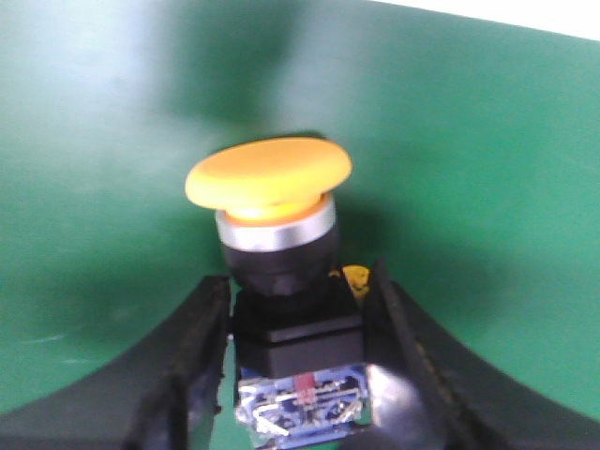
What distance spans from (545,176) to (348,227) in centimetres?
6.3

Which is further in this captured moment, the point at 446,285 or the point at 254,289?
the point at 446,285

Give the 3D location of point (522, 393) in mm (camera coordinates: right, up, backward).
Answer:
(34, -29, -70)

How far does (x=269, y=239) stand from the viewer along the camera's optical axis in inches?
4.14

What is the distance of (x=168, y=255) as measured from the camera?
0.136m

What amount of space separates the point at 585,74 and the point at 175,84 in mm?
116

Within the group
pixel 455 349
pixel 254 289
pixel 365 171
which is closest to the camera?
pixel 455 349

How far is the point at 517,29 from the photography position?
127mm

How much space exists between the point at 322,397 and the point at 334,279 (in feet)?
0.097

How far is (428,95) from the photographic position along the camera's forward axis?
13.0 cm

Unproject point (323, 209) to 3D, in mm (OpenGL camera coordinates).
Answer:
(6, -1, -110)

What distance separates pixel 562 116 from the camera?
137 mm

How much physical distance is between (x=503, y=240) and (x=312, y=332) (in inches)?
2.95

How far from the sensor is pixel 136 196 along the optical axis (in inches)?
5.08

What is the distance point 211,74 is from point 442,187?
7.4cm

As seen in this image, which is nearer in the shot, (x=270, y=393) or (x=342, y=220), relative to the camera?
(x=270, y=393)

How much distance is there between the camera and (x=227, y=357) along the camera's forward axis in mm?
145

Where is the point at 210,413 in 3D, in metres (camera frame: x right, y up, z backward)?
(-0.020, -0.046, -0.102)

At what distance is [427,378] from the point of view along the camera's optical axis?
0.079 metres

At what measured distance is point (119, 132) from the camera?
123 mm

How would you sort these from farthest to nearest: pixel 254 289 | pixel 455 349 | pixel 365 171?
pixel 365 171, pixel 254 289, pixel 455 349

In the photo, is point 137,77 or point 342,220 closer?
point 137,77

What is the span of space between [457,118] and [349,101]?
0.106ft
